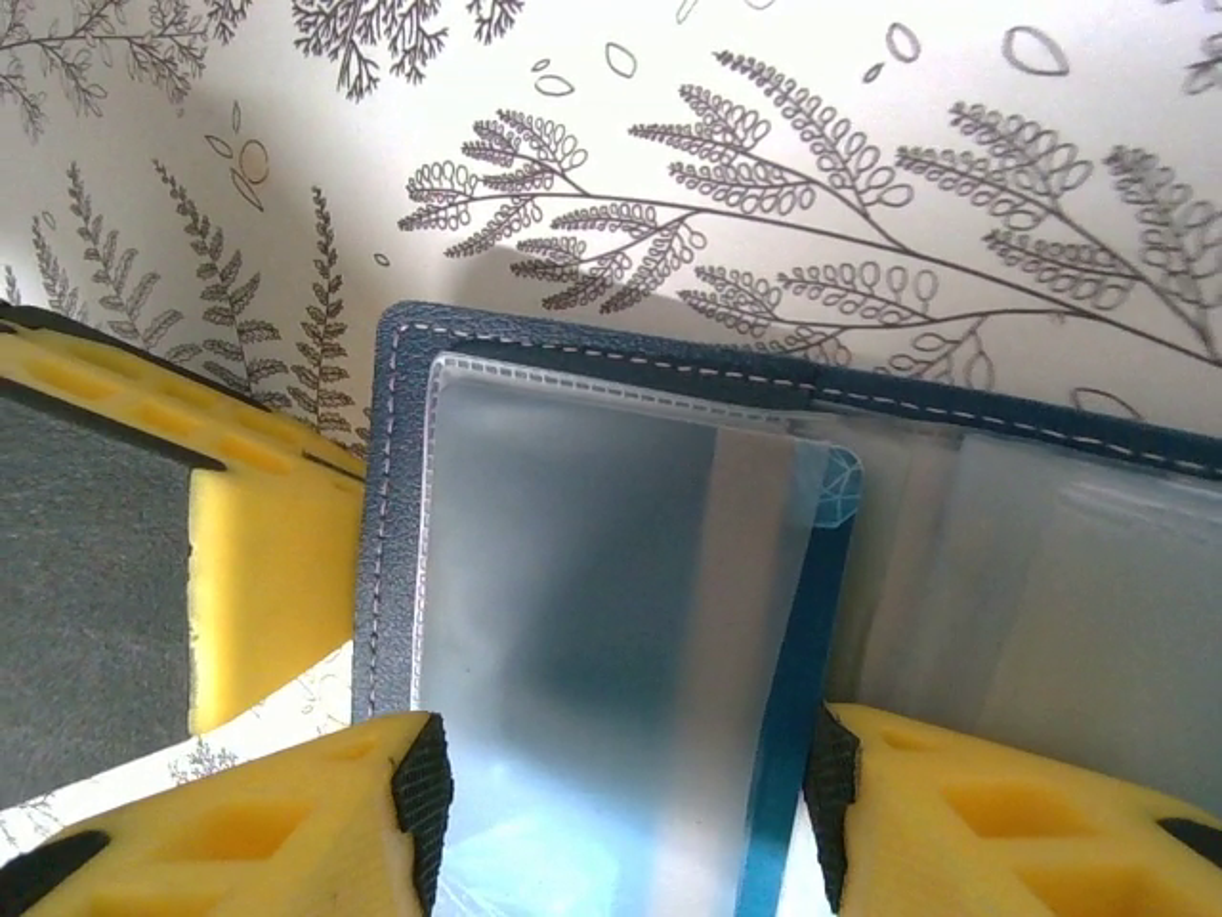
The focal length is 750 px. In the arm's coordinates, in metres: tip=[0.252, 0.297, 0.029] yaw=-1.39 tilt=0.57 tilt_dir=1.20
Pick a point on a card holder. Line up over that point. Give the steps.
Card holder: at (392, 478)
Where the gripper would land: (628, 739)
Error right in the image ≈ -0.034 m
Error up in the image ≈ 0.033 m
Image right, in the arm's axes = (cos(yaw), sin(yaw)) = (cos(-1.39), sin(-1.39)) = (0.180, -0.984)
Image up, in the arm's axes = (-sin(yaw), cos(yaw)) = (0.984, 0.180)
Move = error right × image right + error up × image up = -0.034 × (0.180, -0.984) + 0.033 × (0.984, 0.180) = (0.026, 0.039) m
Target = tip + move = (0.252, 0.297) + (0.026, 0.039) = (0.278, 0.336) m
Distance to move = √(0.026² + 0.039²) = 0.047 m
Lined up before moving (within 0.02 m)? 0.047 ≥ 0.02, so no
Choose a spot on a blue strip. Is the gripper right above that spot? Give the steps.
Blue strip: at (789, 746)
Where the gripper would land: (628, 739)
Error right in the image ≈ 0.020 m
Error up in the image ≈ 0.002 m
Image right, in the arm's axes = (cos(yaw), sin(yaw)) = (cos(-1.39), sin(-1.39)) = (0.180, -0.984)
Image up, in the arm's axes = (-sin(yaw), cos(yaw)) = (0.984, 0.180)
Move = error right × image right + error up × image up = 0.020 × (0.180, -0.984) + 0.002 × (0.984, 0.180) = (0.006, -0.019) m
Target = tip + move = (0.252, 0.297) + (0.006, -0.019) = (0.258, 0.278) m
Distance to move = √(0.006² + (-0.019)²) = 0.01992 m
Lined up (within 0.02 m)? 0.01992 < 0.02, so yes
